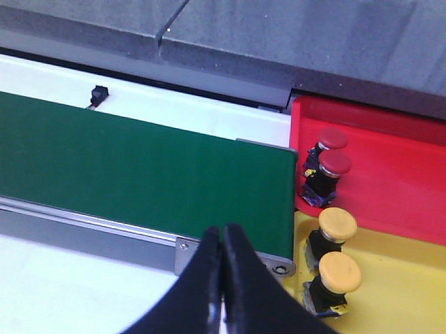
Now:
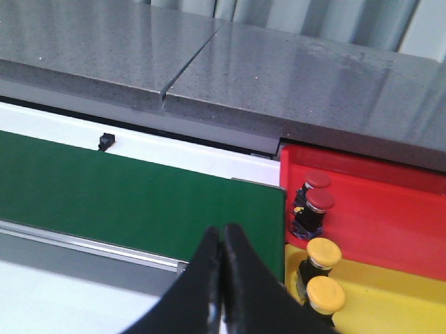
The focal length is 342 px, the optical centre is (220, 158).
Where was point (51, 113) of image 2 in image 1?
[38, 61]
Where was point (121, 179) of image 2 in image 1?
[113, 143]
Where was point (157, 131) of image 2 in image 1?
[154, 82]
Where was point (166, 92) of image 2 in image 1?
[162, 37]
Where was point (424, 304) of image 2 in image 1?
[443, 274]
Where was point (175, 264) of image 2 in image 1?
[174, 239]
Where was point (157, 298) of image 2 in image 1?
[157, 270]
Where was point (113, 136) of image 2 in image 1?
[106, 88]
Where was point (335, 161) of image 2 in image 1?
[352, 114]
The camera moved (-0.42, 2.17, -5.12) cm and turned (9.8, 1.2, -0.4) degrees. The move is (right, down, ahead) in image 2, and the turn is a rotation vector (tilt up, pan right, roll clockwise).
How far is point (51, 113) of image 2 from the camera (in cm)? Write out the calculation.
Match in image 1: (38, 61)
Lens distortion: small
Corrected for the turn = (38, 61) rotated by (-9.8, -1.2, 0.4) degrees = (35, 120)
Disparity in x = 35 - 51 = -16 px
Pixels from centre = 35 - 220 = -185 px
Depth = (focal length * move right - pixels from centre * move ahead) / disparity = (342 * (-0.42) - (-185) * (-5.12)) / (-16) = (-143.64 - 947.2) / (-16) = -1090.84 / (-16) = 68.2 cm
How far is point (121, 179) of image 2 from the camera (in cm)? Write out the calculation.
Match in image 1: (113, 143)
Lens distortion: small
Corrected for the turn = (113, 143) rotated by (-9.8, -1.2, 0.4) degrees = (104, 201)
Disparity in y = 201 - 179 = 22 px
Pixels from centre = 201 - 158 = 43 px
Depth = (focal length * move down - pixels from centre * move ahead) / disparity = (342 * 2.17 - 43 * (-5.12)) / 22 = (742.14 - (-220.16)) / 22 = 962.3 / 22 = 43.7 cm
